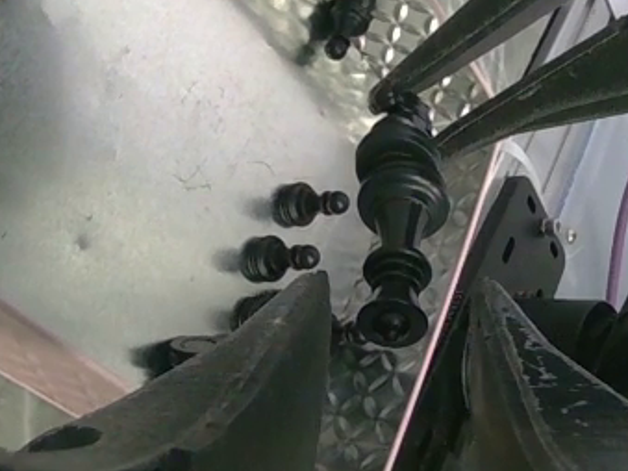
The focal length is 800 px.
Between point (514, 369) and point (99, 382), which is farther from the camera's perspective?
point (99, 382)

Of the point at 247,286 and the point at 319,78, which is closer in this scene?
the point at 247,286

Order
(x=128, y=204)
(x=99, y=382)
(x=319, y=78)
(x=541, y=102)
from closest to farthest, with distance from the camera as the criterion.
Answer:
(x=541, y=102)
(x=99, y=382)
(x=128, y=204)
(x=319, y=78)

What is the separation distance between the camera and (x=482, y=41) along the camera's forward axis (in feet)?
0.550

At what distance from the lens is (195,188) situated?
260 millimetres

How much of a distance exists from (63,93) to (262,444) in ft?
0.545

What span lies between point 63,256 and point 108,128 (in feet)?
0.127

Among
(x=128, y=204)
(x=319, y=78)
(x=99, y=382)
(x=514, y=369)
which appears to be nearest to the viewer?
(x=514, y=369)

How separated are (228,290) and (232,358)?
0.547ft

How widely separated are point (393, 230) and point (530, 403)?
0.073m

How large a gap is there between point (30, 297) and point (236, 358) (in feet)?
0.436

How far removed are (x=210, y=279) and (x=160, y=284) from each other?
0.019 metres

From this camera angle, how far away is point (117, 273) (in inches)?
9.44

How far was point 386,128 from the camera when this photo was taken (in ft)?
0.548

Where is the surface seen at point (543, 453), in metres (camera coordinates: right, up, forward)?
(0.020, -0.019, 0.070)

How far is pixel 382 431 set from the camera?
0.864ft

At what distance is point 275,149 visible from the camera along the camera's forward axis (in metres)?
0.288

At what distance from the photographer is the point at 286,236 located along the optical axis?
291 mm

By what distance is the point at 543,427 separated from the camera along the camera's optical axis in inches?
3.05

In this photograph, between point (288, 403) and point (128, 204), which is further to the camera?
point (128, 204)

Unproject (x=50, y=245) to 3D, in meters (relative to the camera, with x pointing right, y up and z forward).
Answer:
(-0.069, -0.002, 0.225)

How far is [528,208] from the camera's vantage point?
16.44 inches

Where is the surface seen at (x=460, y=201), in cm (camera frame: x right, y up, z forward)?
(5.6, 1.3, 29.8)
